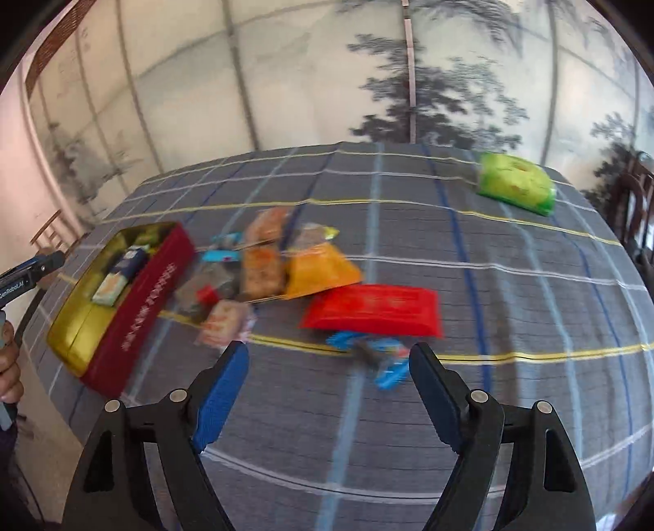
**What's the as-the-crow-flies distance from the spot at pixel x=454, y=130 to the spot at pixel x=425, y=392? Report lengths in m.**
0.750 m

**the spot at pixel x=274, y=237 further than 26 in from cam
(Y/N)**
N

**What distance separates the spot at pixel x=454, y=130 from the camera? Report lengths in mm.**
570 mm

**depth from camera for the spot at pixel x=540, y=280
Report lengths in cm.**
21.0 cm

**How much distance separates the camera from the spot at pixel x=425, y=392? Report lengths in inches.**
3.3 in

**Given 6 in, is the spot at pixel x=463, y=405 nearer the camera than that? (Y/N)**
Y

